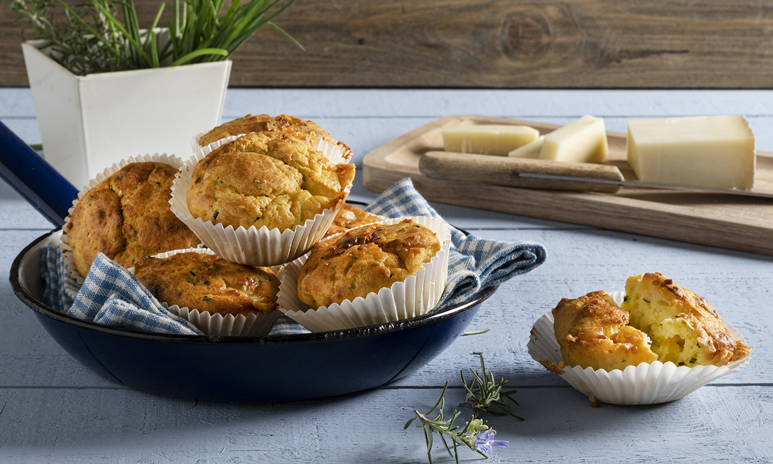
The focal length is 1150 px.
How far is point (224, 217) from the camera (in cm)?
44.5
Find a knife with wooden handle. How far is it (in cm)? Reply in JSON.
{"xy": [518, 171], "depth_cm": 64.9}
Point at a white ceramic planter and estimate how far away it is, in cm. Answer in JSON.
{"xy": [121, 111], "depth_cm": 61.0}
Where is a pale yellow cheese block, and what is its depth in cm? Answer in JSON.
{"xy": [693, 151], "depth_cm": 65.8}
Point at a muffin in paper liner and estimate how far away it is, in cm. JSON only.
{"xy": [631, 376], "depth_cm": 42.6}
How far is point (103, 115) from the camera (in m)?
0.61
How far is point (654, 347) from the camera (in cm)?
44.1
